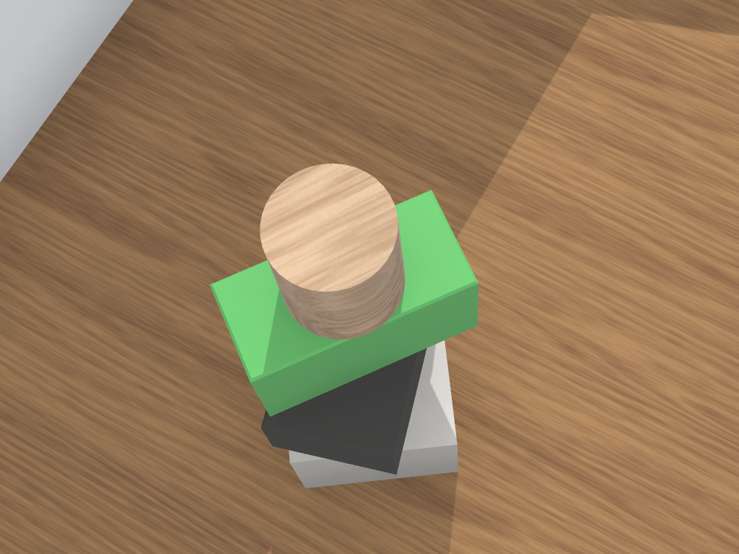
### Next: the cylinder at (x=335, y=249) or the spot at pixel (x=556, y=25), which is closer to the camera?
The closer one is the cylinder at (x=335, y=249).

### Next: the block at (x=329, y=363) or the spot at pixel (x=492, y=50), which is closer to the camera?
The closer one is the block at (x=329, y=363).

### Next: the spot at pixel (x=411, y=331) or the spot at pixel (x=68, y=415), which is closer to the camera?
The closer one is the spot at pixel (x=411, y=331).

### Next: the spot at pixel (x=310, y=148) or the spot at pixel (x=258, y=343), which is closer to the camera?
The closer one is the spot at pixel (x=258, y=343).

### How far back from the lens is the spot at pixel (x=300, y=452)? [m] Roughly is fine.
It's 0.36 m away.

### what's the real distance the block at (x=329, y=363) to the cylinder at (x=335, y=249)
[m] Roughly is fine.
Estimated: 0.05 m.

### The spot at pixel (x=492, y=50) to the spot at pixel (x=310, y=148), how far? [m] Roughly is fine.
It's about 0.07 m.

